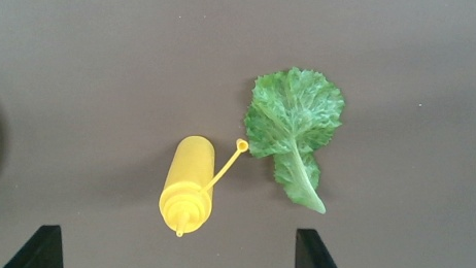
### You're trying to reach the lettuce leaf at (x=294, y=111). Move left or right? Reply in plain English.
Relative to the gripper, the lettuce leaf at (x=294, y=111) is on the right.

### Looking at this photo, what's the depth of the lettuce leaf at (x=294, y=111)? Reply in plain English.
From where the picture was taken, the lettuce leaf at (x=294, y=111) is about 46.0 centimeters away.

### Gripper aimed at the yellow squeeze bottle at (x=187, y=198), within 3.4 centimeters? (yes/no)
no

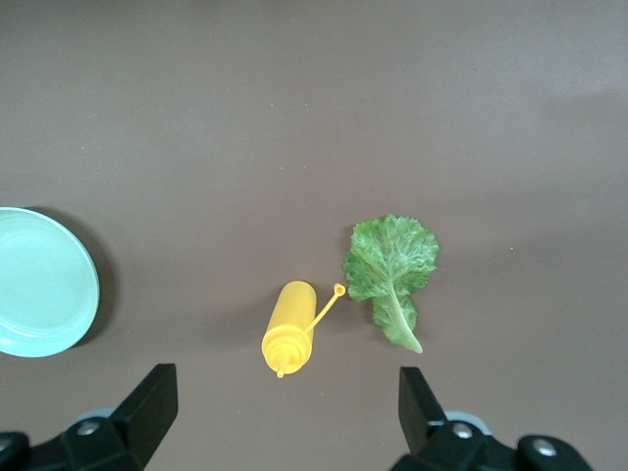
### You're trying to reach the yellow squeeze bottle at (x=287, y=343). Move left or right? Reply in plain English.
Relative to the gripper, the yellow squeeze bottle at (x=287, y=343) is on the left.

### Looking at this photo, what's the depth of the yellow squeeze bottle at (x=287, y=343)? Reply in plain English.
From where the picture was taken, the yellow squeeze bottle at (x=287, y=343) is about 34.4 centimeters away.

